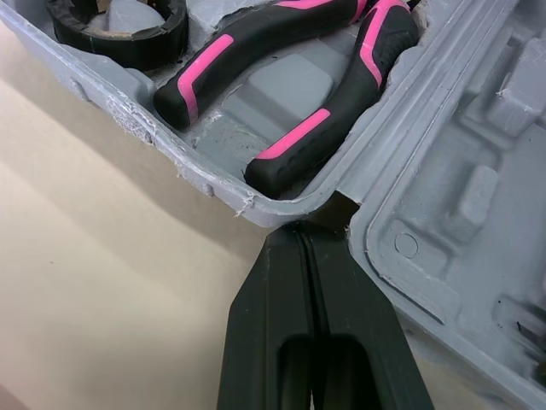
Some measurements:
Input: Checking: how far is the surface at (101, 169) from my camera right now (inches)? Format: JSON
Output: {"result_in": 4.1}
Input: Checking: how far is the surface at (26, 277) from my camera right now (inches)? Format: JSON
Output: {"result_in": 3.4}
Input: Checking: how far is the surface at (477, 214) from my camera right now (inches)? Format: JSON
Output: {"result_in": 3.8}
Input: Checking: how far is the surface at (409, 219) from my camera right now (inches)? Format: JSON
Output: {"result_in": 3.9}
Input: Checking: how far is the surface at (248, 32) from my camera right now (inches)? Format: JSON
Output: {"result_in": 4.3}
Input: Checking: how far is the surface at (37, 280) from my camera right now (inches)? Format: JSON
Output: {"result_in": 3.4}
